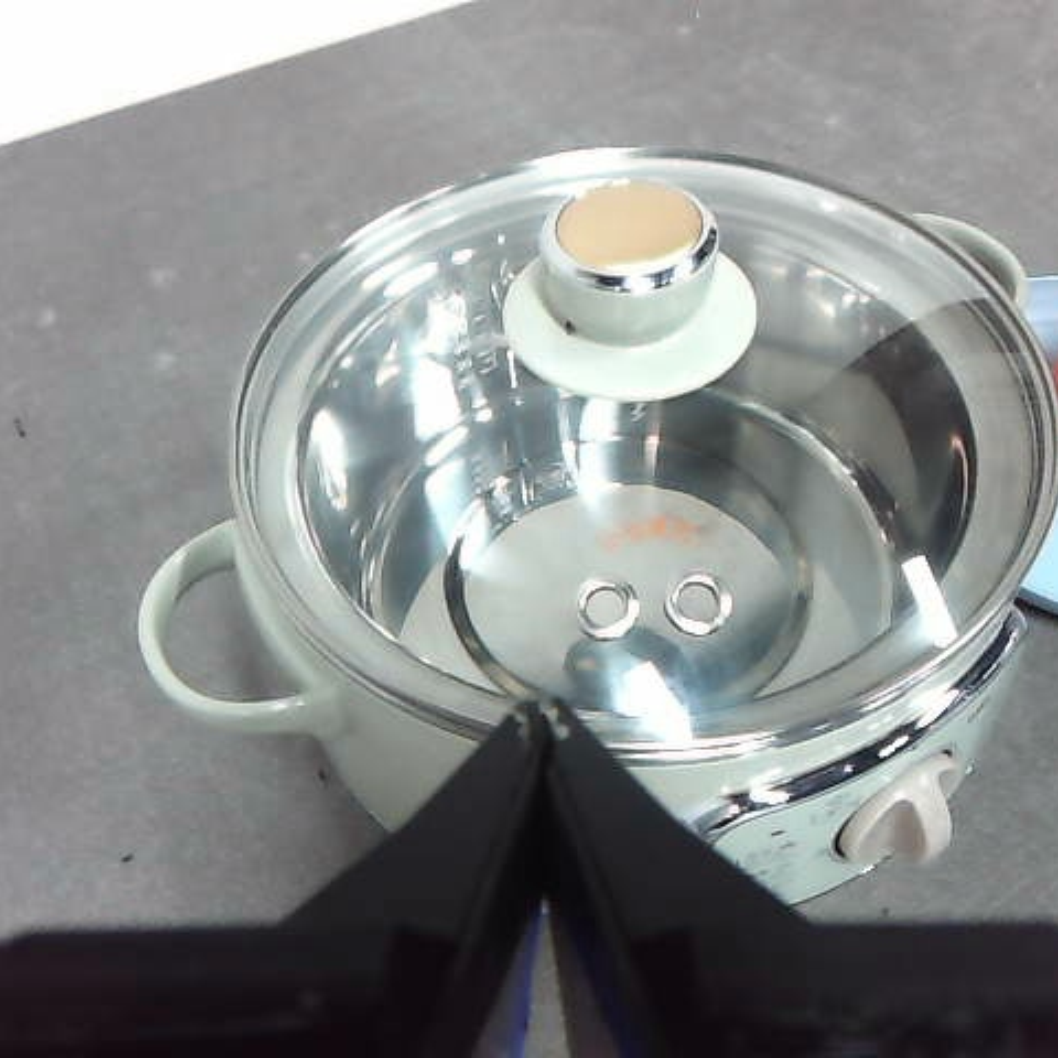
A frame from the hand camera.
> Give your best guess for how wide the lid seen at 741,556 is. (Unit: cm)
23.7 cm.
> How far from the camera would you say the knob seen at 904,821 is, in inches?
10.4 in.
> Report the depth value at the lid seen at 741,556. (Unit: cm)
39.1 cm.
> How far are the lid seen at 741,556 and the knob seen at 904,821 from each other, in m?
0.144 m.
